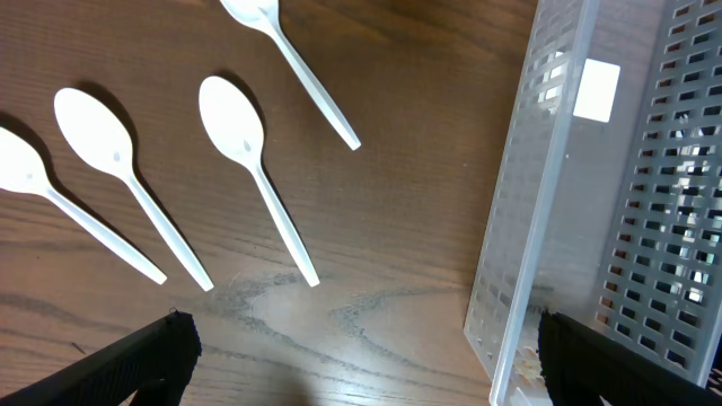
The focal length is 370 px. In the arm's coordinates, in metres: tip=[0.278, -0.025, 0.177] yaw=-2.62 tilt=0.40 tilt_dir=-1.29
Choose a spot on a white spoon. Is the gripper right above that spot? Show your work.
White spoon: at (24, 176)
Going straight down, the gripper lands at: (337, 229)
Offset right in the image ≈ -0.218 m
Offset up in the image ≈ 0.039 m
Image right, in the arm's axes = (cos(yaw), sin(yaw)) = (cos(-2.62), sin(-2.62)) = (-0.867, -0.498)
Image up, in the arm's axes = (-sin(yaw), cos(yaw)) = (0.498, -0.867)
Move = offset right · image right + offset up · image up = -0.218 · (-0.867, -0.498) + 0.039 · (0.498, -0.867) = (0.208, 0.075) m
New position = tip + move = (0.278, -0.025) + (0.208, 0.075) = (0.486, 0.050) m
Distance to move = √(0.208² + 0.075²) = 0.221 m
Lined up (within 0.02 m)? 0.221 ≥ 0.02, so no
